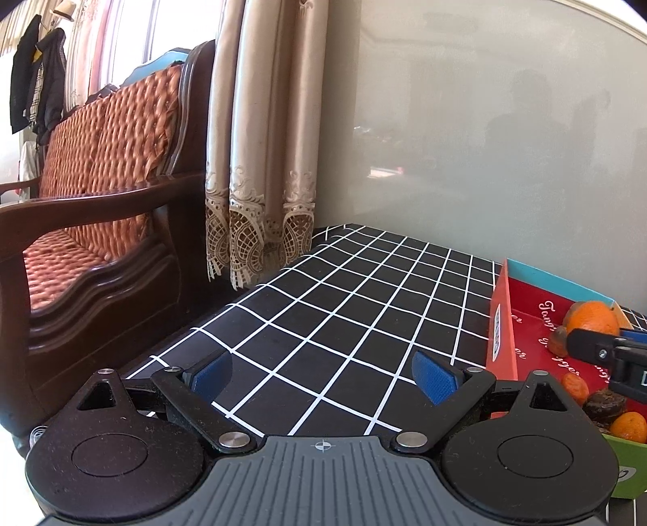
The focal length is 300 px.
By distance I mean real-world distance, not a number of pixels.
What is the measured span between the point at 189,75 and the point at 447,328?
67.6cm

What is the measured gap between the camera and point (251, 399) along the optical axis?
18.5 cm

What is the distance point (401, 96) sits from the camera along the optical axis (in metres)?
0.469

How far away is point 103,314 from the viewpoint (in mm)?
465

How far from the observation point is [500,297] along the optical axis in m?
0.245

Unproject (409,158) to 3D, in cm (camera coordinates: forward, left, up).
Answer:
(50.9, -15.9, 22.2)

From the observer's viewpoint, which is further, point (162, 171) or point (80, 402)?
point (162, 171)

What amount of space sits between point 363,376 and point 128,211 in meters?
0.467

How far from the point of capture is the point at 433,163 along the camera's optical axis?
49.1 centimetres

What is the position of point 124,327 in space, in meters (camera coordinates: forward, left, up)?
(0.514, 0.404, -0.097)

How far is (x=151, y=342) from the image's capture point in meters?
0.565

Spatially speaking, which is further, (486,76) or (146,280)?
(146,280)

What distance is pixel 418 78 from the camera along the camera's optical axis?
44.0 centimetres

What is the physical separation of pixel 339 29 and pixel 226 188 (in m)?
0.405

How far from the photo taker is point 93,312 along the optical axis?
1.481 feet

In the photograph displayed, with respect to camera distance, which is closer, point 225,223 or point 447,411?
point 447,411

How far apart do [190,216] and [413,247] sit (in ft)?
1.482
